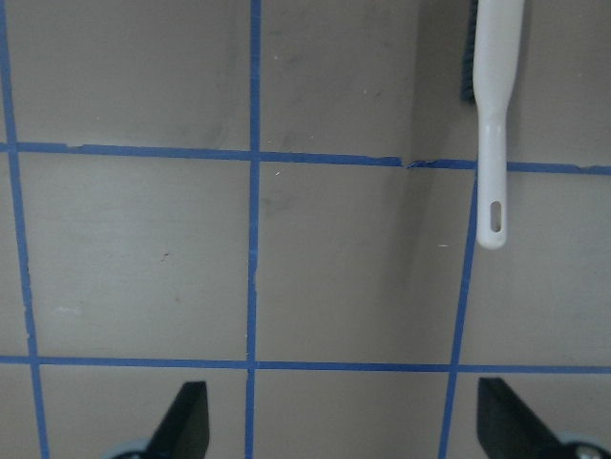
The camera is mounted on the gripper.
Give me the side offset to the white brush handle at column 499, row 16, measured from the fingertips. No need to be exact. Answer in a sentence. Centering the tool tip on the white brush handle at column 499, row 16 calls for a sideways translation of 0.16 meters to the right.
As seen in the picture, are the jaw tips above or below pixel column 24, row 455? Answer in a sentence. The jaw tips appear above pixel column 24, row 455 in the picture.
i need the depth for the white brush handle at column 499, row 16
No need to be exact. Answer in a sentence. The estimated depth of the white brush handle at column 499, row 16 from the camera is 0.39 meters.
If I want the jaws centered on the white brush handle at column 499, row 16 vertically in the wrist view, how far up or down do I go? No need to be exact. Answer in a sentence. The up/down move of the end effector in its own frame that lines it up with the white brush handle at column 499, row 16 is 0.22 meters up.
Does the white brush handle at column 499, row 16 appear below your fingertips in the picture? No.
